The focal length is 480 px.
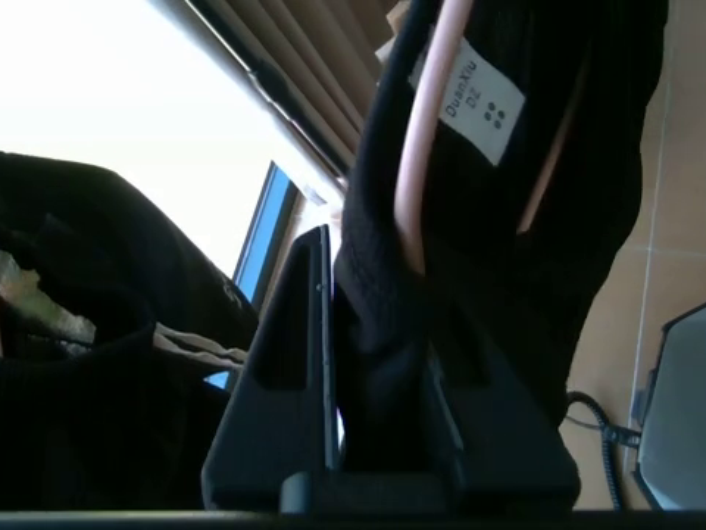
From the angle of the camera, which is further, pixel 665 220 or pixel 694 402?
pixel 665 220

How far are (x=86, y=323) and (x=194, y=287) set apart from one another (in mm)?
184

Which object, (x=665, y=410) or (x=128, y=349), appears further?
(x=665, y=410)

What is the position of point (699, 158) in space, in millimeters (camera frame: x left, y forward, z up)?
(-783, 1116, 242)

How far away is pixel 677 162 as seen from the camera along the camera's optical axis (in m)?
1.13

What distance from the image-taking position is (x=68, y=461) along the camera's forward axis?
263 mm

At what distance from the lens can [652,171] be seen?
1147mm

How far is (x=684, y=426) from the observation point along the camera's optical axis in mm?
758

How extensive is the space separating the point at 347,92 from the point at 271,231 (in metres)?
0.53

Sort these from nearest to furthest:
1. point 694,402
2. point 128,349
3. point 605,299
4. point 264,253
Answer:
point 128,349
point 694,402
point 605,299
point 264,253

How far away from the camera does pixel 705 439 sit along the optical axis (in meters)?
0.74

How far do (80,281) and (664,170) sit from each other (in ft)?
4.06

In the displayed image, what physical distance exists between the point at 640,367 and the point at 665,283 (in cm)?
19.2

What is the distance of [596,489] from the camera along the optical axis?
100.2cm

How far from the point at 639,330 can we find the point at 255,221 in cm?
110.2

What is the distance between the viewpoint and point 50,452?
0.26 m

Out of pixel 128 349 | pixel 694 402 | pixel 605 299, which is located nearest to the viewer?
pixel 128 349

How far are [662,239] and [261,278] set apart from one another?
1077 mm

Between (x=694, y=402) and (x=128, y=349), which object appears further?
(x=694, y=402)

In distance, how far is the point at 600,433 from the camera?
40.33 inches

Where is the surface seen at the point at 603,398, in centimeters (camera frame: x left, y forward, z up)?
(-53.0, 103.6, -28.3)

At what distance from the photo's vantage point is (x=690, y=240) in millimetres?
1069

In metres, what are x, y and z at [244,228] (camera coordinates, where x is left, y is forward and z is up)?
(0.361, 1.558, 0.120)
